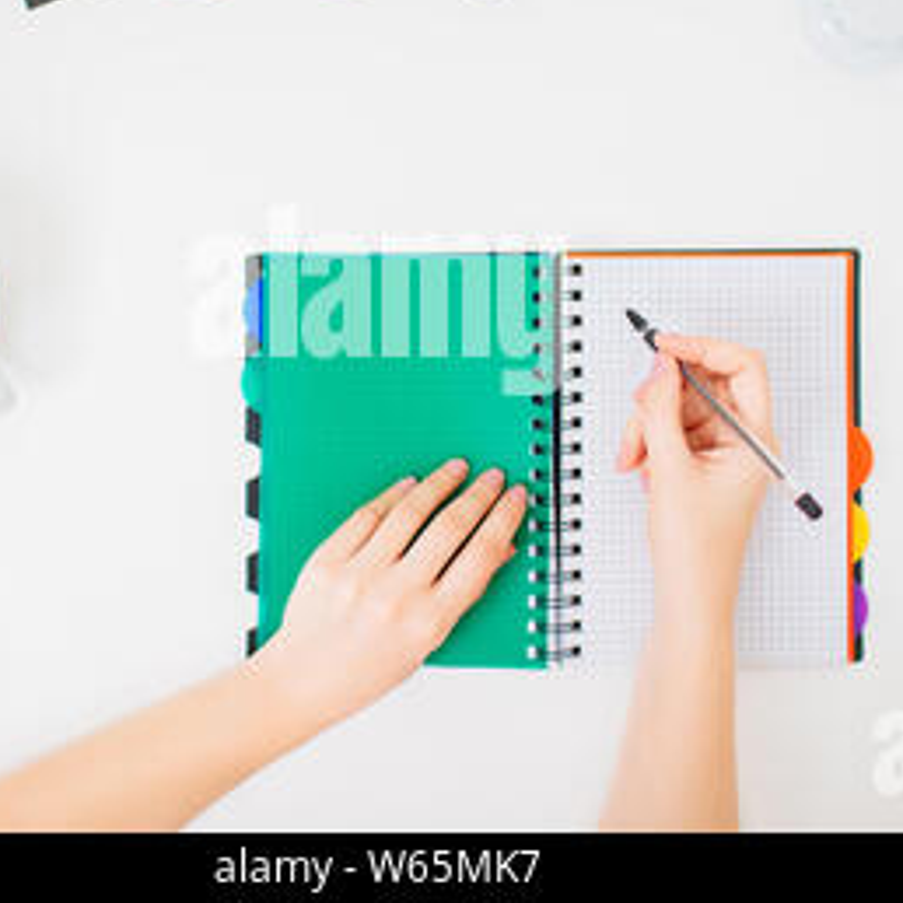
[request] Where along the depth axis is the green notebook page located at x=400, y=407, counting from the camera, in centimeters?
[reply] 80.1 centimeters
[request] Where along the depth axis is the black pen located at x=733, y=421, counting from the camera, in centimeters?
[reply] 76.0 centimeters
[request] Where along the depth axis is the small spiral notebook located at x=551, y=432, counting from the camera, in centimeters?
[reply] 79.7 centimeters
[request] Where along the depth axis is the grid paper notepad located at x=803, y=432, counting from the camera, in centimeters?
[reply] 79.0 centimeters
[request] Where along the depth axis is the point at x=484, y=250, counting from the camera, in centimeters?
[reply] 80.1 centimeters
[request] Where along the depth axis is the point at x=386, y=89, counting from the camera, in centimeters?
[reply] 79.9 centimeters
